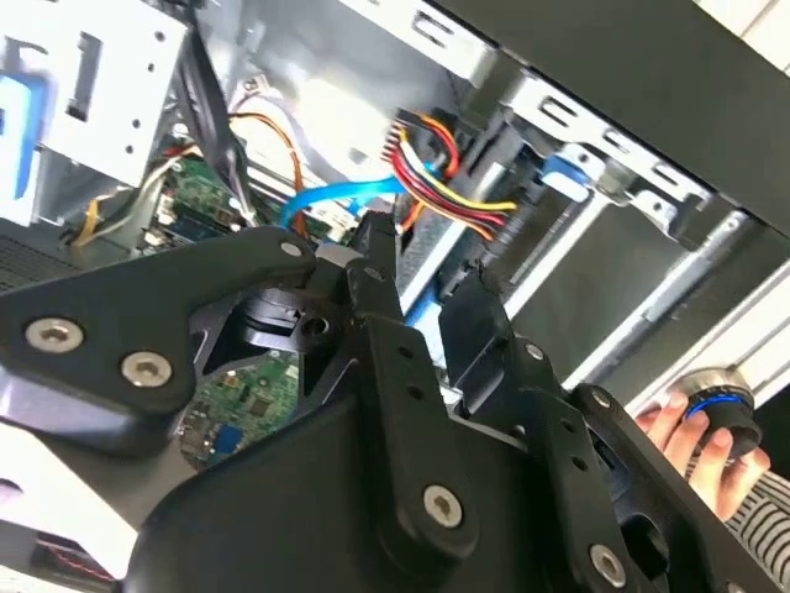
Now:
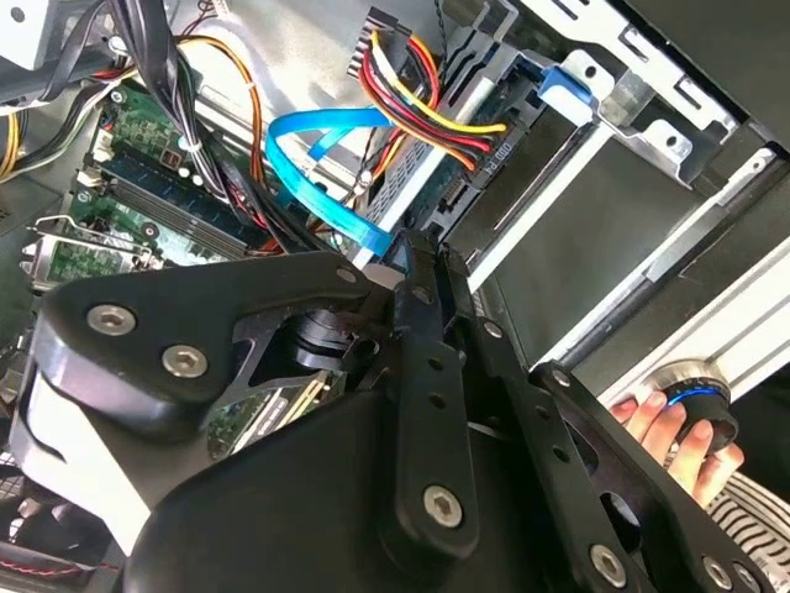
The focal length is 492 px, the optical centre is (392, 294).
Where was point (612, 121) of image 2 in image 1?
[608, 191]
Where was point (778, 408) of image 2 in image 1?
out of view
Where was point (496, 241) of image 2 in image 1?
[513, 292]
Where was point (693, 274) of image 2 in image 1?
[685, 315]
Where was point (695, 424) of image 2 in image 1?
[715, 432]
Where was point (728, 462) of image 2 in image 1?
[754, 466]
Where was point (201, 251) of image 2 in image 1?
hidden
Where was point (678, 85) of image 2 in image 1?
[656, 168]
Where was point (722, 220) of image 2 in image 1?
[706, 270]
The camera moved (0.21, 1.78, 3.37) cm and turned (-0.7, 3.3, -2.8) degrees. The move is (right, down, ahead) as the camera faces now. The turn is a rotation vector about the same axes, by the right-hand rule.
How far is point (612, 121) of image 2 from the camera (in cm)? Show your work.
Same point in image 1: (608, 191)
Lens distortion: small
With the camera's turn undone = (608, 191) rotated by (0.7, -3.3, 2.8) degrees = (580, 197)
Parallax in y = 197 − 121 = 76 px
Pixels from centre = 197 − 294 = -97 px
Depth = (focal length × move down − pixels from centre × move ahead) ÷ parallax = (492 × 1.78 − (-97) × 3.37) ÷ 76 = (875.76 − (-326.89)) ÷ 76 = 1202.65 ÷ 76 = 15.8 cm
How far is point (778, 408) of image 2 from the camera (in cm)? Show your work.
Same point in image 1: out of view, so can't triangulate
Depth by eye ≈ 65.0 cm
